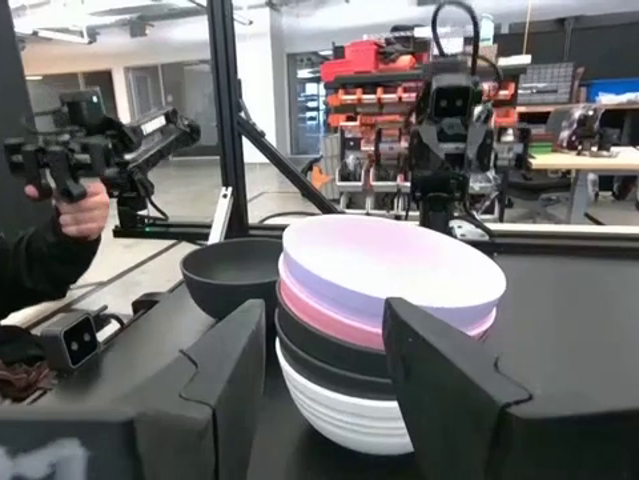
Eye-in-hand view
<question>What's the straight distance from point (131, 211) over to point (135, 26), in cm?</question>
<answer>About 482.1 centimeters.</answer>
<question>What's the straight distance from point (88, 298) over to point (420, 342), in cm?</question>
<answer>About 298.7 centimeters.</answer>
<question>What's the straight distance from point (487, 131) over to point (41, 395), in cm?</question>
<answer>About 56.0 centimeters.</answer>
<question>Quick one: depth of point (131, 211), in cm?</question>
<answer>About 84.8 centimeters.</answer>
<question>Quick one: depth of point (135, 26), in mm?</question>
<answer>About 4690 millimeters.</answer>
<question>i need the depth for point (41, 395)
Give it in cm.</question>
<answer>About 37.5 centimeters.</answer>
